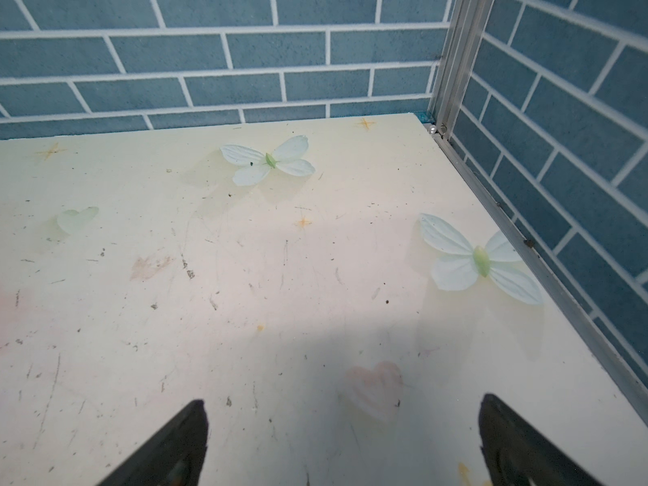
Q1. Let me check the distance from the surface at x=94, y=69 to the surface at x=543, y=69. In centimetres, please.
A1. 49.4

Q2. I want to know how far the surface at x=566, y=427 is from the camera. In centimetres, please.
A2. 15.2

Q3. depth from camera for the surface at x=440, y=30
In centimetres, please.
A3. 35.1

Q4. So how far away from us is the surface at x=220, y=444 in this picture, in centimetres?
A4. 14.9

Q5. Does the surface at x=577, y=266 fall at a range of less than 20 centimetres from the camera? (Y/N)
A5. N.

